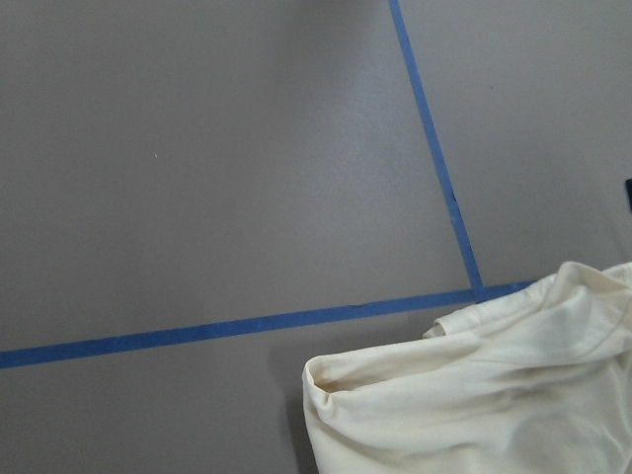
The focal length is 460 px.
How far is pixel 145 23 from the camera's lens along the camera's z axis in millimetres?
372

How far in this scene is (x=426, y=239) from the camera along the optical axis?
353mm

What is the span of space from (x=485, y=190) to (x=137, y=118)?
28.0 cm

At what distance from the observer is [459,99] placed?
0.41 m

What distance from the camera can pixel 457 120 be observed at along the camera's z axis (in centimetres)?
39.9

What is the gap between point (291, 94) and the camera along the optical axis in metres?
0.38

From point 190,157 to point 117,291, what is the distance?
10.9 cm

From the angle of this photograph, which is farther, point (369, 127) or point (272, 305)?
point (369, 127)

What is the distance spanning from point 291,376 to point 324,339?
0.03 m

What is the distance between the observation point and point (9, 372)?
0.27m

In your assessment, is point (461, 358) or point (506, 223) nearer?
point (461, 358)

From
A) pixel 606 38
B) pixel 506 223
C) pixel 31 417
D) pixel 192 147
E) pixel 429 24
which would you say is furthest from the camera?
pixel 606 38

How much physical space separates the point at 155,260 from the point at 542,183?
32.0 centimetres

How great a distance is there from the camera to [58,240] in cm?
30.0

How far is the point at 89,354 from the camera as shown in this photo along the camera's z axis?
281mm

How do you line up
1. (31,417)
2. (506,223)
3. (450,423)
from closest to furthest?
(31,417)
(450,423)
(506,223)

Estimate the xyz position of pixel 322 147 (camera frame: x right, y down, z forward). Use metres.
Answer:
(0.005, -0.073, 0.363)

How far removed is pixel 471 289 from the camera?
0.35 meters

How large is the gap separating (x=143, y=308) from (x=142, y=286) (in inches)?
0.57

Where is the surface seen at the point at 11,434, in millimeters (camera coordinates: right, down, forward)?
(-174, 111, 259)

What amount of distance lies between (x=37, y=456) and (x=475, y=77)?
1.440 feet

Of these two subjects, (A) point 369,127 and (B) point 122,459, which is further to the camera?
(A) point 369,127

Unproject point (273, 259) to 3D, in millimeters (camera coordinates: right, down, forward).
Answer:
(-31, 14, 323)
